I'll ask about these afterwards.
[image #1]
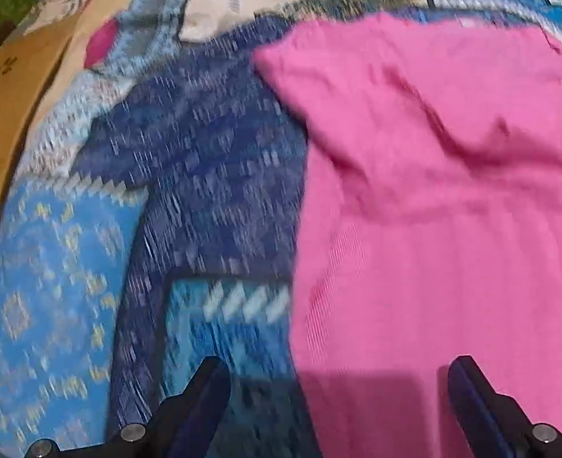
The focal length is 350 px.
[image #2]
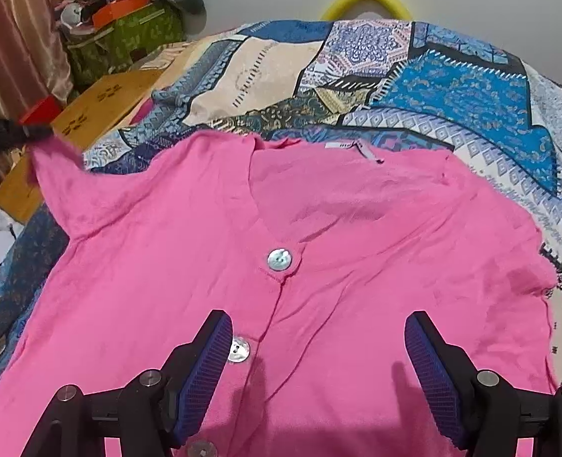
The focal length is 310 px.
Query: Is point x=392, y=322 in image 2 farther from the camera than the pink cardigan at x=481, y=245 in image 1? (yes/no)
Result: Yes
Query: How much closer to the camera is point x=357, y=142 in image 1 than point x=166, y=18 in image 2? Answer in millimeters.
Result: 1090 mm
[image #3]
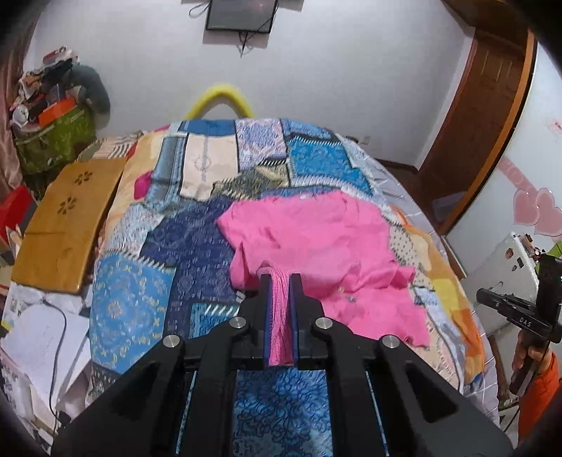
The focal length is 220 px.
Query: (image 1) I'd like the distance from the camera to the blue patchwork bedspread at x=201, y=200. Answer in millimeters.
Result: Approx. 192 mm
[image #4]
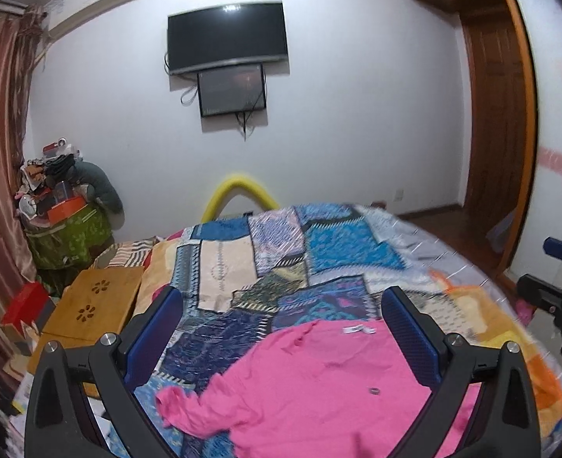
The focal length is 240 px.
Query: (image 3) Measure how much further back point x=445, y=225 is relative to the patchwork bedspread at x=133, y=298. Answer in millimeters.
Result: Approx. 958 mm
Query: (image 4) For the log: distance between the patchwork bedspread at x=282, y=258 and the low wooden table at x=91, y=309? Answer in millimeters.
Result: Approx. 632 mm
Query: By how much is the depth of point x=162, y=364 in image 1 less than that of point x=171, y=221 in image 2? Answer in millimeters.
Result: 82 mm
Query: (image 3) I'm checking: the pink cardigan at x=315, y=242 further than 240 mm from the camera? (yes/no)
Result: Yes
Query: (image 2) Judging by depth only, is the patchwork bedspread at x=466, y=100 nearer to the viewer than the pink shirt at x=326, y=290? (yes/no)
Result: No
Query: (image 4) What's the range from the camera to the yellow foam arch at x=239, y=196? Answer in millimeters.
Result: Approx. 1581 mm
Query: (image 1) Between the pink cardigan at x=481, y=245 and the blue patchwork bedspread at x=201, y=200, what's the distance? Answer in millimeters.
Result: Approx. 146 mm
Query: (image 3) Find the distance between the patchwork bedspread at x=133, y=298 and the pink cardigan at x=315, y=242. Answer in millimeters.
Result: Approx. 327 mm
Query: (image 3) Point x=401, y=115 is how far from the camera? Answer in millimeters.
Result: Approx. 1648 mm
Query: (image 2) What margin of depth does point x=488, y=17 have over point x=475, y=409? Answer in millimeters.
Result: Approx. 780 mm
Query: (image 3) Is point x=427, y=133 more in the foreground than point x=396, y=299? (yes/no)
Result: No
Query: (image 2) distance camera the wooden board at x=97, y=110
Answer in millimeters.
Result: Approx. 642 mm
